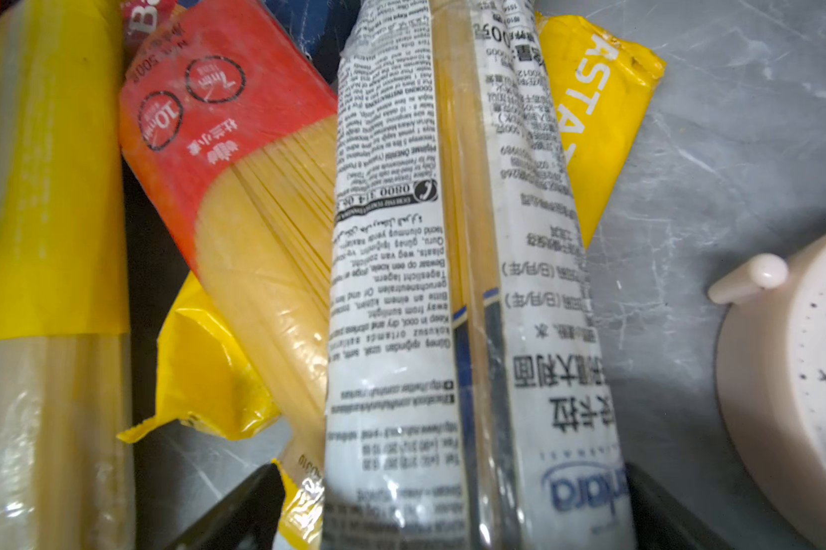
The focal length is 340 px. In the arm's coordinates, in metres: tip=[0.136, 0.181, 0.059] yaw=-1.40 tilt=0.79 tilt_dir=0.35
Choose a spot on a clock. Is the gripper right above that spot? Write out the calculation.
Clock: pixel (810, 337)
Going straight down, the gripper lands at: (439, 480)
Gap right in the picture: about 0.121 m
Gap up in the picture: about 0.039 m
Picture right, in the arm's axes = (cos(yaw), sin(yaw)) = (cos(-1.40), sin(-1.40)) = (0.170, -0.985)
Picture up, in the arm's axes = (-sin(yaw), cos(yaw)) = (0.985, 0.170)
Move = gap right * picture right + gap up * picture up = 0.121 * (0.170, -0.985) + 0.039 * (0.985, 0.170) = (0.059, -0.113) m
New position = tip + move = (0.136, 0.181) + (0.059, -0.113) = (0.195, 0.068) m
Length of the move = sqrt(0.059^2 + (-0.113)^2) = 0.127 m
Lined up (within 0.02 m)? 0.127 >= 0.02, so no
